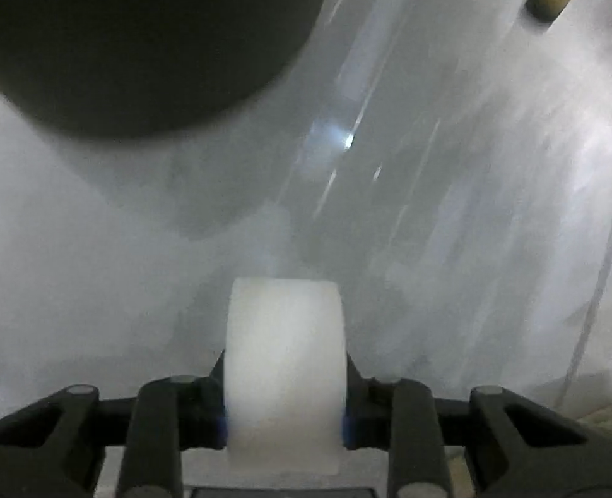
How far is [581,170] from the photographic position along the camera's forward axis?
0.839 ft

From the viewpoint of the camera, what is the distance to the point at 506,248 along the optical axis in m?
0.241

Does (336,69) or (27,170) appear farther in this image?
(336,69)

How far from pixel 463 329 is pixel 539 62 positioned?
0.179 m

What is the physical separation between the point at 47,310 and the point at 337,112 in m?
0.178

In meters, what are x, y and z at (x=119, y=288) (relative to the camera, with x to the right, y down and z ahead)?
(-0.088, 0.019, 0.211)

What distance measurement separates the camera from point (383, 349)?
0.744 ft

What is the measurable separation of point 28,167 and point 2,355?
0.321 feet

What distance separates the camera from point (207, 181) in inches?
8.78

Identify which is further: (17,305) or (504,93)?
(504,93)

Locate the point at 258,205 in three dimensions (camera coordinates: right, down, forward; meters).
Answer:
(-0.023, -0.021, 0.226)

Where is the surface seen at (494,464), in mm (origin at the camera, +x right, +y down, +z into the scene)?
(34, 38, 72)

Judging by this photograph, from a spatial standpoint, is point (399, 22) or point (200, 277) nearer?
point (200, 277)

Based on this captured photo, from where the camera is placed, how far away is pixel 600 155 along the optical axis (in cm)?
26.0

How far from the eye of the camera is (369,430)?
0.103 meters

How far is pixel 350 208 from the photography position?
232 mm

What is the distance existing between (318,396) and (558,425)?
54 millimetres

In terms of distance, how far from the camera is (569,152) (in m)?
0.256

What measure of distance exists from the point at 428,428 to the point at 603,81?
306mm

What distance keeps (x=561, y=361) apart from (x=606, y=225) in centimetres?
9.1

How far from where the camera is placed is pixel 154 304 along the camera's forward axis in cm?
21.3
